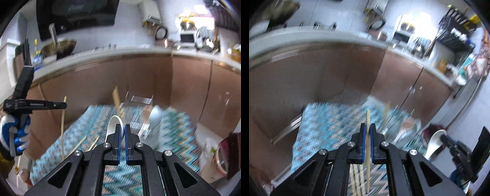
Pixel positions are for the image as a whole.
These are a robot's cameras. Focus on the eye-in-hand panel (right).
Looking through the camera, the single wooden chopstick at <368, 144> is about 121 millimetres away.
Looking through the camera, the point at <429, 156> is about 156 millimetres away.
Looking through the camera, the blurred blue-and-teal zigzag cloth at <321, 120> is about 351 millimetres away.
Looking through the camera, the point at <412, 111> is about 1088 millimetres away.
